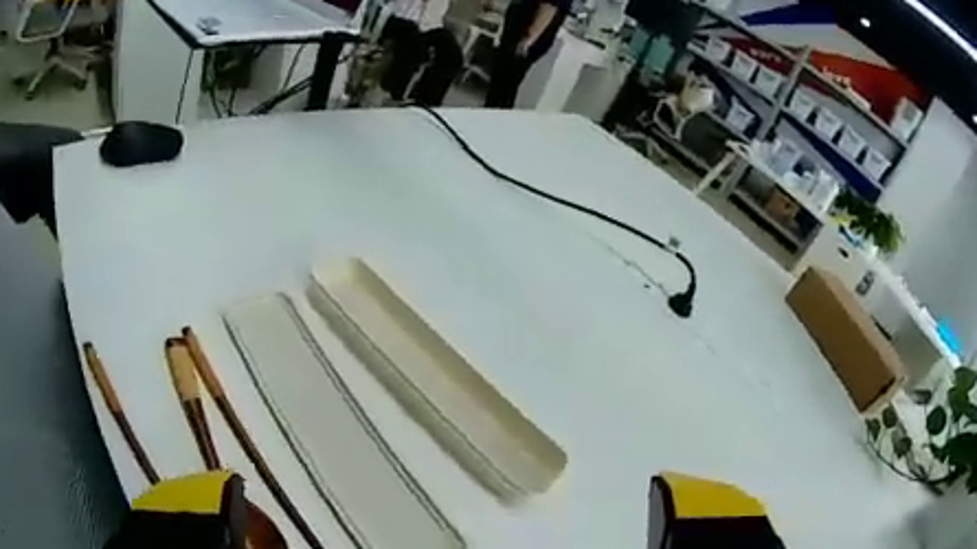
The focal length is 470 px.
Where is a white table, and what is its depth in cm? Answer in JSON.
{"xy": [631, 420], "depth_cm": 37.9}
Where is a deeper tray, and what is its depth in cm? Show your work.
Pixel: (435, 378)
Edges: (405, 408), (458, 352)
Span in the image = √((458 − 405)² + (408 − 352)²) = 77 px
True span ≈ 5.9 cm
Distance = focal length × true span ÷ span in the image = 470 × 5.9 ÷ 77 = 36.0 cm
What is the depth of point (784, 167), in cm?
261.0
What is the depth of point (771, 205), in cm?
416.6
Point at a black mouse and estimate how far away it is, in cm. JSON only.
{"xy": [143, 143], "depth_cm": 42.4}
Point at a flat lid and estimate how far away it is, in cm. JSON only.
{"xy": [334, 446], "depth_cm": 27.9}
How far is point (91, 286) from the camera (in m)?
0.295
